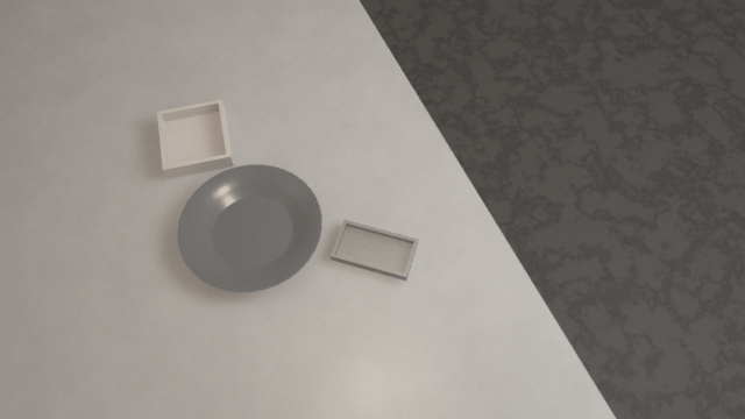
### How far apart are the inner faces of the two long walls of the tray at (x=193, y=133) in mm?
86

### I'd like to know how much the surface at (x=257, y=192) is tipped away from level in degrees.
19

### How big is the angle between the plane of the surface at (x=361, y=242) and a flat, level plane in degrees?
0

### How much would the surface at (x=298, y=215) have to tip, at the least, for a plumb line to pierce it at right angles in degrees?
24

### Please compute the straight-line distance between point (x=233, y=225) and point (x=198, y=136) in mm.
165

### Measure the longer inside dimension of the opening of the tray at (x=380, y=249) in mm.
96

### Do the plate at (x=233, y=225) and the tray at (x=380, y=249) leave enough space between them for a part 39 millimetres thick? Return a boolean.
false

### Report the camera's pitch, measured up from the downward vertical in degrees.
29

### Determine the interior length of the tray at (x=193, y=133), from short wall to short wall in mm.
96

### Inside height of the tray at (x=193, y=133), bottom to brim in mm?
20

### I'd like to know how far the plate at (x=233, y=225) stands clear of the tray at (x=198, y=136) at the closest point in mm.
19

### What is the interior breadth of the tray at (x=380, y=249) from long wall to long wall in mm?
49

